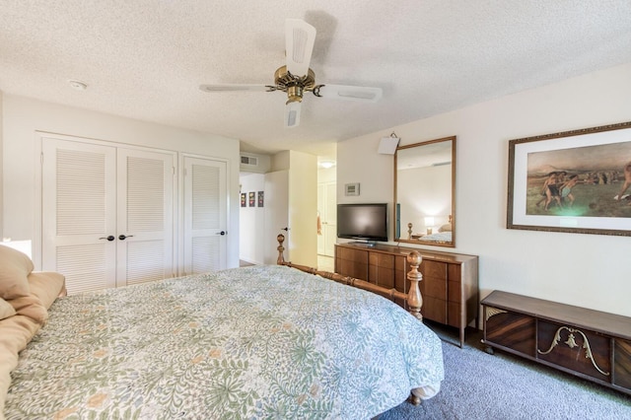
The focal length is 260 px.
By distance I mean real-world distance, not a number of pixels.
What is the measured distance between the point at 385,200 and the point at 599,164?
2064mm

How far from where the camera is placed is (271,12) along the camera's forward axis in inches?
58.7

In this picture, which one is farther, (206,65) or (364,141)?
(364,141)

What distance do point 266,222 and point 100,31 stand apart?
4029 millimetres

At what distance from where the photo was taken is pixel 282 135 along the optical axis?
395 cm

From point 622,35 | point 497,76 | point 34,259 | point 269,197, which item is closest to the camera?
point 622,35

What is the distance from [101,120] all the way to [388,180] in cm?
369

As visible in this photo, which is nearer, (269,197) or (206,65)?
(206,65)

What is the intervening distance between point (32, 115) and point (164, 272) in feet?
7.31

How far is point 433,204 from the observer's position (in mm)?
3123

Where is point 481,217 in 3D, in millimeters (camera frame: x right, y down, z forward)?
(1772, 79, 2758)

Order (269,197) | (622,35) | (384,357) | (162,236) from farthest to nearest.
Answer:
1. (269,197)
2. (162,236)
3. (622,35)
4. (384,357)

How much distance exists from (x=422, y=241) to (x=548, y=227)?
1.21 metres

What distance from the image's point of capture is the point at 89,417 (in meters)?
0.74

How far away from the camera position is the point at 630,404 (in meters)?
1.71

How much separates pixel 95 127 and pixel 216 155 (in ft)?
4.76

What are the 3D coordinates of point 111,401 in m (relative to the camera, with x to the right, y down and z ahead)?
(-0.62, 0.59, 0.79)

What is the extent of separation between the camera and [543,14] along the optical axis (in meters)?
1.50

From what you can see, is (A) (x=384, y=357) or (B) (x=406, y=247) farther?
(B) (x=406, y=247)

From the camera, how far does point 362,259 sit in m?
3.30

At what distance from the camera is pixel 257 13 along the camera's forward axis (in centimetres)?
150

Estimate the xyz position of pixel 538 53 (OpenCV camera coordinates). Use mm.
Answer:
(1628, -1140, 1886)

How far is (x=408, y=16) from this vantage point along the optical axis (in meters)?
1.52
